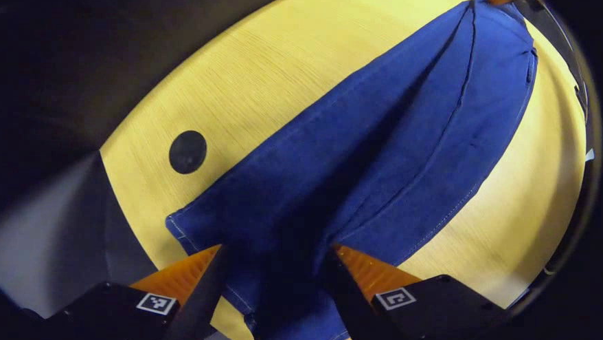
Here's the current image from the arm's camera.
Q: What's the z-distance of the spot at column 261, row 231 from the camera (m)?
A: 0.207
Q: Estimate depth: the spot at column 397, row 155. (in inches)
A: 7.8
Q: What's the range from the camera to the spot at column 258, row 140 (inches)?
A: 8.6
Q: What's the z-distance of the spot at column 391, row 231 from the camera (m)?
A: 0.189
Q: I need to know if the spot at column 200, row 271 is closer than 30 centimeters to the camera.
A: Yes
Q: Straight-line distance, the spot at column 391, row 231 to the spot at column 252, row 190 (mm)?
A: 143
